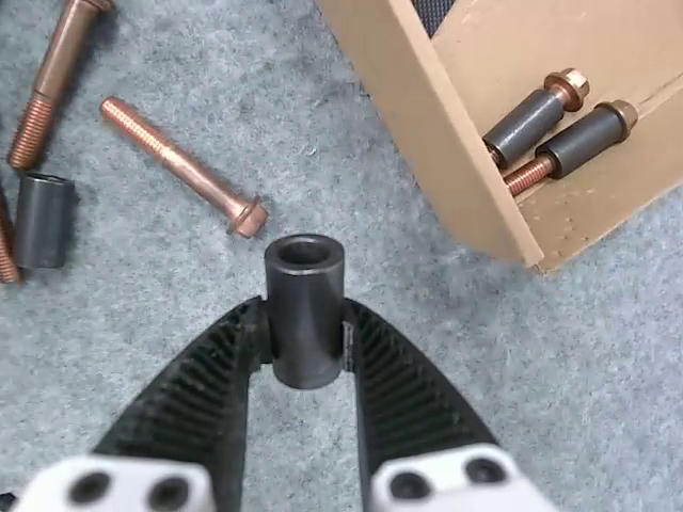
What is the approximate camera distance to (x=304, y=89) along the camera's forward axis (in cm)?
20.0

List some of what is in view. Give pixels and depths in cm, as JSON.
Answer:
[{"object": "brown cardboard box", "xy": [427, 139], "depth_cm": 17.4}, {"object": "dark cylindrical metal sleeve", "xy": [305, 280], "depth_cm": 11.5}, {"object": "loose copper-coloured bolt", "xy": [185, 166], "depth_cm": 19.0}]

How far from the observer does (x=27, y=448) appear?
0.208 meters

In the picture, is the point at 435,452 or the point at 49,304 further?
the point at 49,304

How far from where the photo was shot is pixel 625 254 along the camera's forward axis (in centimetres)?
25.5

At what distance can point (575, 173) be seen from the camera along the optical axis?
0.216 m

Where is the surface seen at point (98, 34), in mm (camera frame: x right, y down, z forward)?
(-88, -81, 183)

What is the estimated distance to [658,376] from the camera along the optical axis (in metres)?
0.277

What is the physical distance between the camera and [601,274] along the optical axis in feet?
0.831

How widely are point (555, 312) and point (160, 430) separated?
219 millimetres

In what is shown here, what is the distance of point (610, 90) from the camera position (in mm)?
228

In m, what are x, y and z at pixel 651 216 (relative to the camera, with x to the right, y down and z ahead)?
(0.164, -0.018, 0.251)

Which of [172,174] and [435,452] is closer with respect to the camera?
[435,452]

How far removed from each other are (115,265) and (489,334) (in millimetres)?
177

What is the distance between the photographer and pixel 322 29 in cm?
19.6

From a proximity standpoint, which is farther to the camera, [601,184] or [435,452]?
[601,184]

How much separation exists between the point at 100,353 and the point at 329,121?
138mm

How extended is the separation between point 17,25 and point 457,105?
16.1 centimetres
